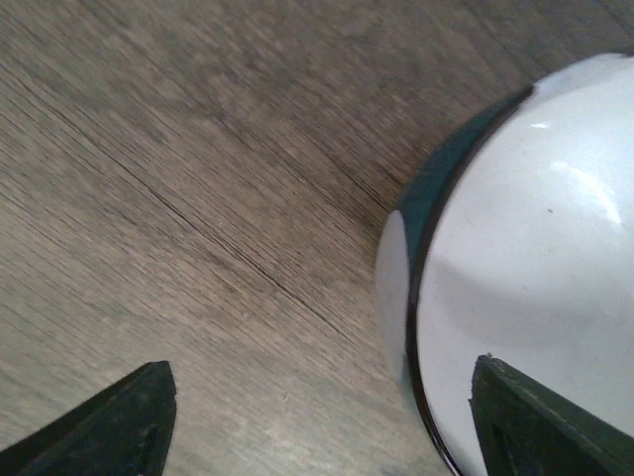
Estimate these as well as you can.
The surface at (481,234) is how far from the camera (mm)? about 132 mm
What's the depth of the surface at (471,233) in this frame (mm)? about 131 mm
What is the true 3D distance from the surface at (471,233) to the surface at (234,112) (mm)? about 89 mm
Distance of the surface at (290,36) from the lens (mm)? about 127 mm
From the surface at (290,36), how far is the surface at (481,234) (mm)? about 92 mm
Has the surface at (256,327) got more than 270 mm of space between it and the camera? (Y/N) N
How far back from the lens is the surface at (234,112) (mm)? about 128 mm
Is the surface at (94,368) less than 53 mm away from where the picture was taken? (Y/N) N
